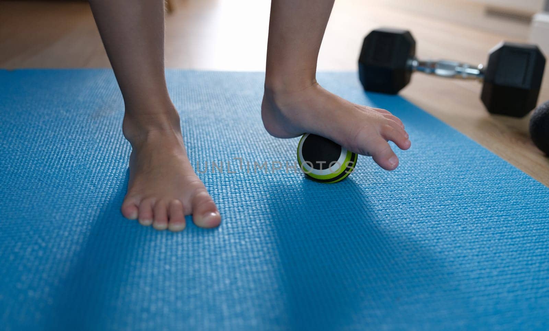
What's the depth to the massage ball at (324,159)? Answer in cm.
67.1
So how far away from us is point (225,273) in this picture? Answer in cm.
55.4
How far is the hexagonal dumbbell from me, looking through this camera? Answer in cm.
93.7
